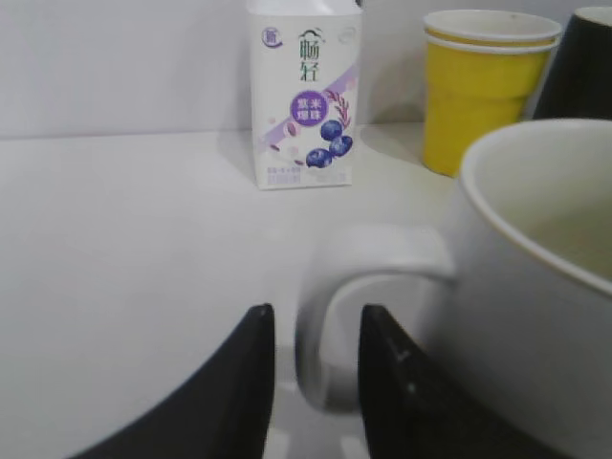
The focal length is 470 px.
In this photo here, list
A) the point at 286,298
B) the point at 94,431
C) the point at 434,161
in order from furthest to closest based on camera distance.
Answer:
1. the point at 434,161
2. the point at 286,298
3. the point at 94,431

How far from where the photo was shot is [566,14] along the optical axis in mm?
342

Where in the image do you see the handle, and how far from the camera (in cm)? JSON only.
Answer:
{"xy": [363, 288], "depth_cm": 19.4}

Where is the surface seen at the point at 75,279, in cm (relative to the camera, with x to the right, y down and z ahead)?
(-9.5, 2.7, 19.5)

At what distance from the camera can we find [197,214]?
23.8cm

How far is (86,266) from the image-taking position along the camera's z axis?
0.663 ft

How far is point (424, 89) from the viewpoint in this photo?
349 millimetres

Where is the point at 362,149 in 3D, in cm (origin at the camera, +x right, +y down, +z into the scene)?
(3.8, -4.3, 31.4)

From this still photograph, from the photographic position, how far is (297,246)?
218mm

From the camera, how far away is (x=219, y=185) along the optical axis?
266 mm

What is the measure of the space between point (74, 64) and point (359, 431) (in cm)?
27.3

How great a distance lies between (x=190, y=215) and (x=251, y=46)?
0.291 feet

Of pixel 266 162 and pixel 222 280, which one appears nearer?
pixel 222 280

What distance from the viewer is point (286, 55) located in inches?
8.88

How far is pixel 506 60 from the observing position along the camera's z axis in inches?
9.26

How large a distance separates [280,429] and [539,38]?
0.214 metres

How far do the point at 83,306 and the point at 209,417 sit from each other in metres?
0.131

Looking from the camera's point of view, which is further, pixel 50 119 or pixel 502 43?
pixel 50 119
